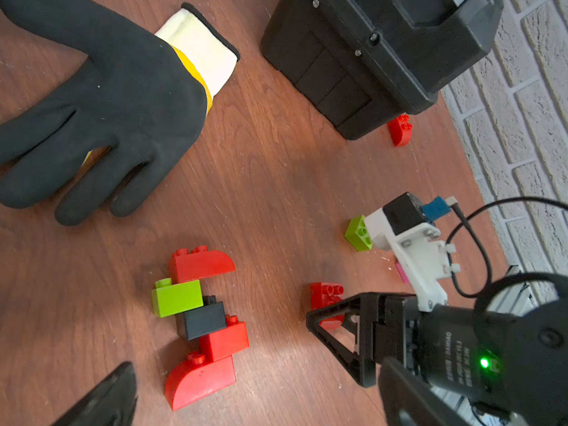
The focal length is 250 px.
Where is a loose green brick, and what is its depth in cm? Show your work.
Position in the image: (358, 234)
Edges: (352, 219), (361, 251)
Size in the image = sqrt((361 - 352)**2 + (251 - 219)**2) = 33 px
Actual size ~ 4.2 cm
Depth = focal length * actual size / size in the image = 250 * 4.2 / 33 = 31.8 cm
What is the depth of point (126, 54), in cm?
20.7
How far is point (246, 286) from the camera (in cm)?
24.5
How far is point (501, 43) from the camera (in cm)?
54.4
